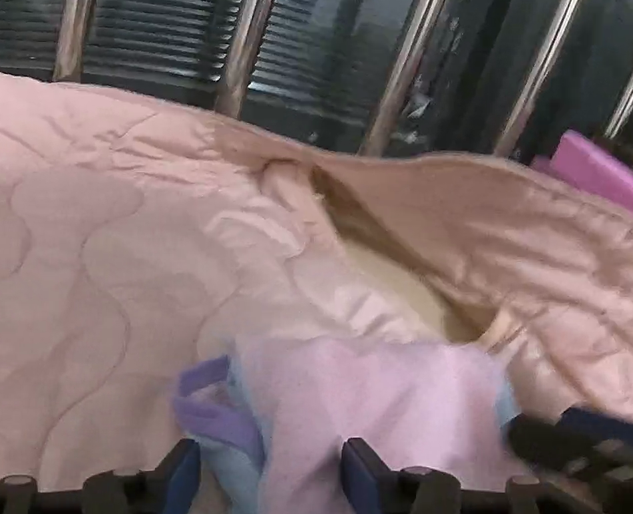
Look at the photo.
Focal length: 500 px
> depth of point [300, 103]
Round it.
Roughly 0.42 m
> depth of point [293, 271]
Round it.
Roughly 0.27 m
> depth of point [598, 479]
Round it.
Roughly 0.13 m
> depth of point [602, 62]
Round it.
Roughly 0.44 m
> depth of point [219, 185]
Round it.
Roughly 0.32 m
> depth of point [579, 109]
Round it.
Roughly 0.47 m
